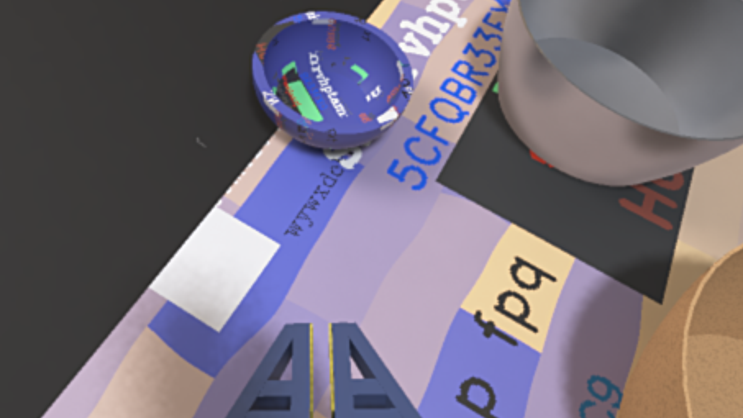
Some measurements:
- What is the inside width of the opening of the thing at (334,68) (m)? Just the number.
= 0.056
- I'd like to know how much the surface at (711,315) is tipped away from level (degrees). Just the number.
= 71
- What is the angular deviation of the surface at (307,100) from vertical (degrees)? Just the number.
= 90
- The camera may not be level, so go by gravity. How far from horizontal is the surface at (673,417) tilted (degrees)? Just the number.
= 82
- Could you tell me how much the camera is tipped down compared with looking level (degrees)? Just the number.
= 57
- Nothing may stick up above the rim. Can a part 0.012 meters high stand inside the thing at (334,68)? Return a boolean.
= True
